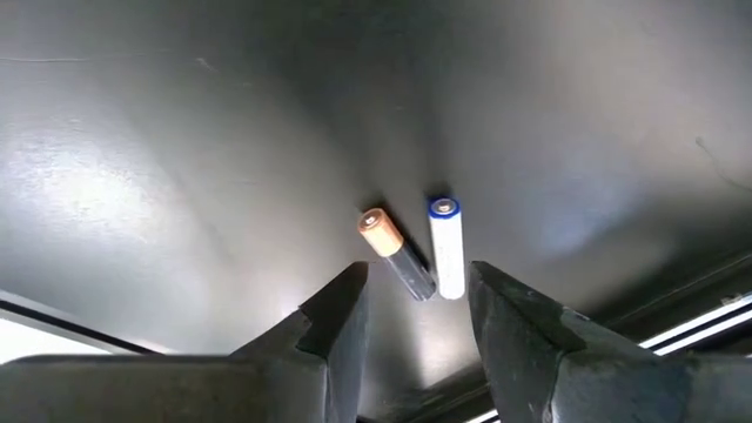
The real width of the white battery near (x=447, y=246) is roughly 10 mm.
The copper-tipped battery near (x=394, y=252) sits 128 mm from the camera.
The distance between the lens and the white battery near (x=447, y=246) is 128 mm.
